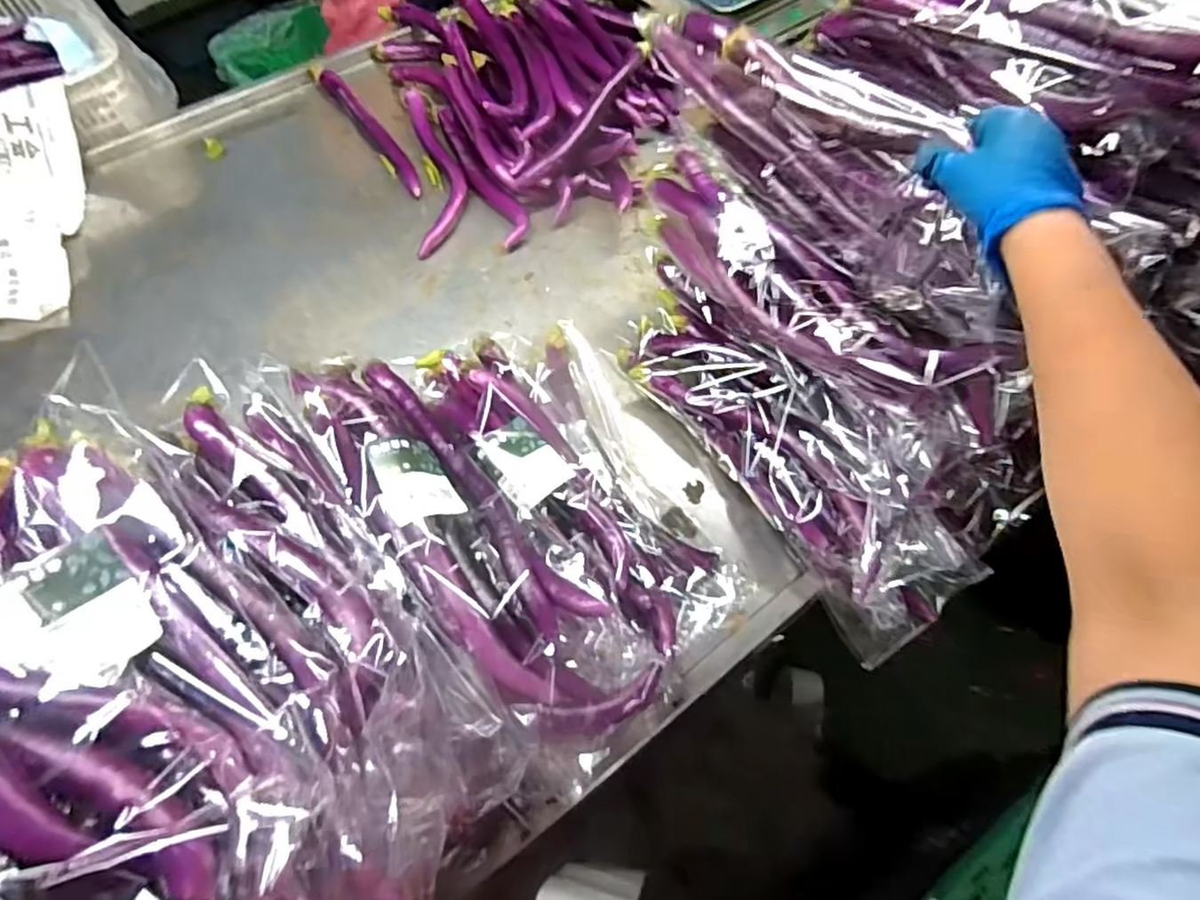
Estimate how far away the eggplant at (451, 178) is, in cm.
93.6
